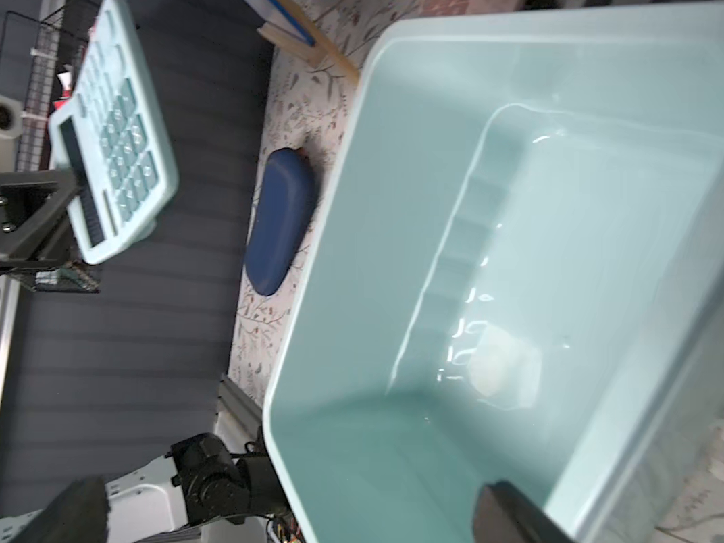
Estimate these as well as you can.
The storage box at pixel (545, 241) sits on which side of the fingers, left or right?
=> Right.
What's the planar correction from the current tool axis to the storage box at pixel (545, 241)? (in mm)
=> Right: 171 mm; down: 50 mm.
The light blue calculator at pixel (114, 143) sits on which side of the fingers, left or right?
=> Left.
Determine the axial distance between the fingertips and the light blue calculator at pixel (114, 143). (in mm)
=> 221 mm.
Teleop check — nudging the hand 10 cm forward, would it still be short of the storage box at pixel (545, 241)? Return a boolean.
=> True
